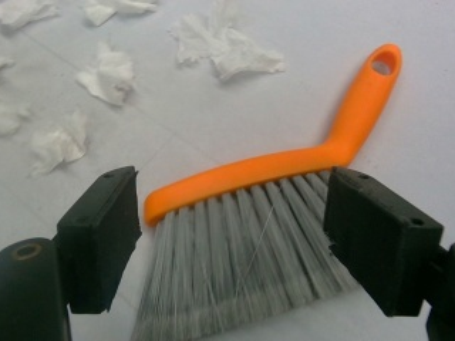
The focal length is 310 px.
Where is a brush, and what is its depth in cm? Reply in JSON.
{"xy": [245, 264], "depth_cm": 14.8}
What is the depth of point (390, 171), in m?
0.186
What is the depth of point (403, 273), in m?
0.068
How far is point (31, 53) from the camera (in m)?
0.235
